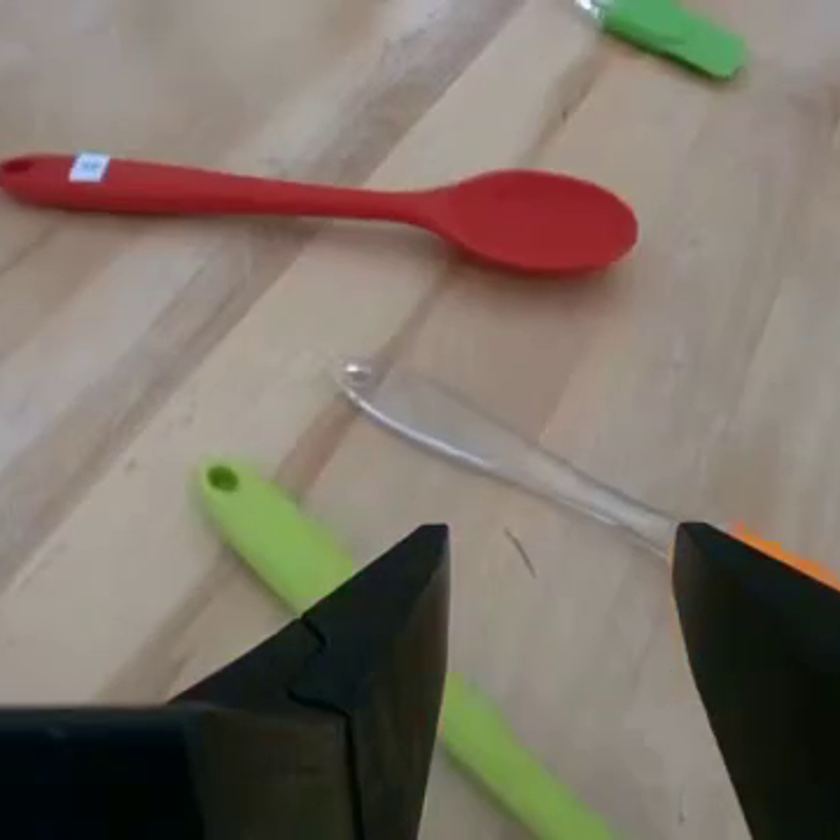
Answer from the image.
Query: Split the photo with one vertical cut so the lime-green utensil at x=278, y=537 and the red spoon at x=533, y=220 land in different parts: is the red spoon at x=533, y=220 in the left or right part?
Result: right
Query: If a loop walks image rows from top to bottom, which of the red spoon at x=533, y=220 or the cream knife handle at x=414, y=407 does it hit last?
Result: the cream knife handle
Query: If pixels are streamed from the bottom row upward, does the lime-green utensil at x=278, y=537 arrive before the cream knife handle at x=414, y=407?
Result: yes
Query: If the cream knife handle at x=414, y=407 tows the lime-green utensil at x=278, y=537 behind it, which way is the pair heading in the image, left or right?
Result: right
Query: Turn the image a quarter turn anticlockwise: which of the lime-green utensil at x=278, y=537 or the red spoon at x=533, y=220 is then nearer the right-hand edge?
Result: the lime-green utensil
